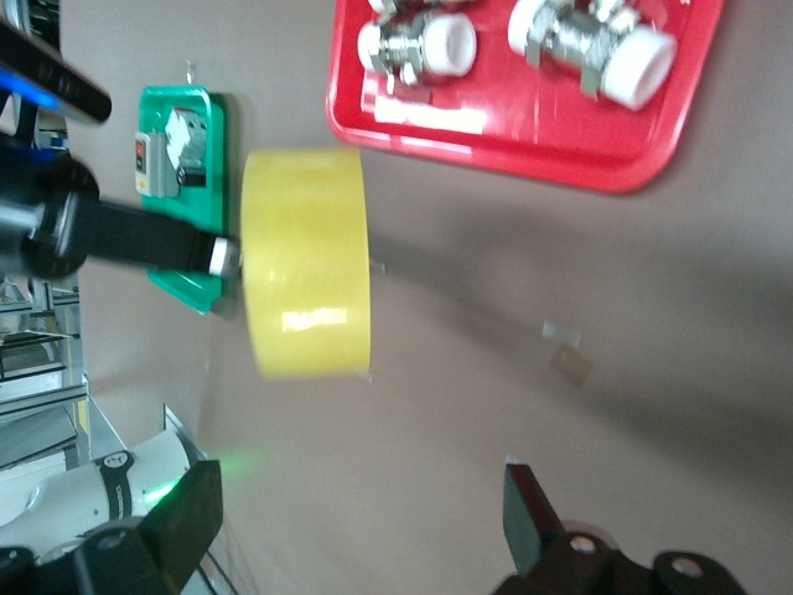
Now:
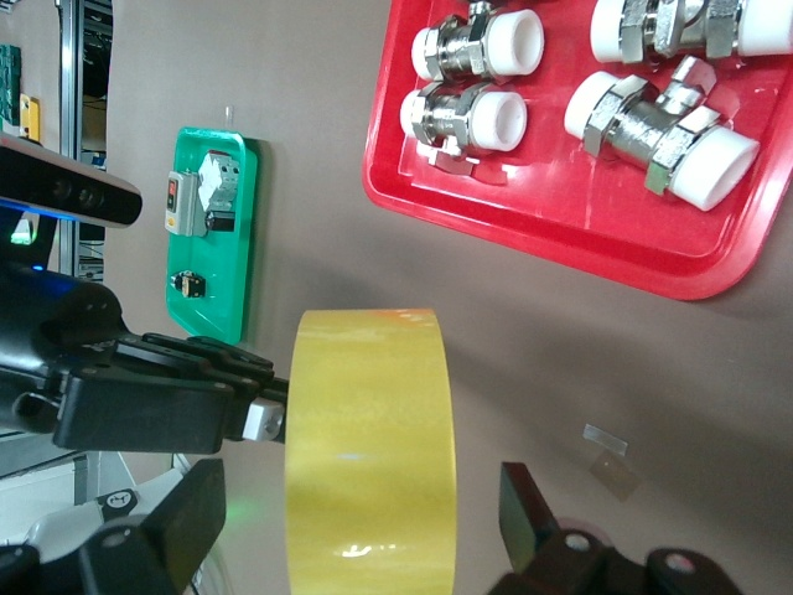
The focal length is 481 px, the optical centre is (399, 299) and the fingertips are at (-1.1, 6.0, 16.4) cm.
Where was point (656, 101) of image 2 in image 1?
[588, 9]
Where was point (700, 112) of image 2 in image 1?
[624, 16]
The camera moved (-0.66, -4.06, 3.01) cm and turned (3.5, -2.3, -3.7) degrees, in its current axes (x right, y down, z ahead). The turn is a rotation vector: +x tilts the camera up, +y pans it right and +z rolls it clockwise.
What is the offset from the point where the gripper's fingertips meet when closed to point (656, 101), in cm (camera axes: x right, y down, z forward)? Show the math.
In image 1: (588, 9)
Lens distortion: small
With the camera's turn undone = (588, 9) rotated by (-3.5, 2.3, 3.7) degrees = (621, 56)
Parallax in y = 56 - 101 = -45 px
Pixels from centre = 56 - 299 = -243 px
Depth = (focal length · move down - pixels from centre · move ahead) / parallax = (481 · (-4.06) - (-243) · 3.01) / (-45) = (-1952.86 - (-731.43)) / (-45) = -1221.43 / (-45) = 27.1 cm
Right of the camera ≈ 14.6 cm
Down from the camera ≈ -11.3 cm
Offset = (right, down, depth) - fingertips = (14.6, -11.3, 27.1) - (-1.1, 6.0, 16.4) = (15.7, -17.3, 10.7) cm
Between the fingers? no
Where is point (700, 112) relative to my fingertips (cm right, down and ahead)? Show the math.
In image 1: (624, 16)
Lens distortion: small
With the camera's turn undone = (624, 16) rotated by (-3.5, 2.3, 3.7) degrees = (657, 64)
Parallax in y = 64 - 112 = -48 px
Pixels from centre = 64 - 299 = -235 px
Depth = (focal length · move down - pixels from centre · move ahead) / parallax = (481 · (-4.06) - (-235) · 3.01) / (-48) = (-1952.86 - (-707.35)) / (-48) = -1245.51 / (-48) = 25.9 cm
Right of the camera ≈ 16.5 cm
Down from the camera ≈ -10.2 cm
Offset = (right, down, depth) - fingertips = (16.5, -10.2, 25.9) - (-1.1, 6.0, 16.4) = (17.6, -16.2, 9.5) cm
Between the fingers? no
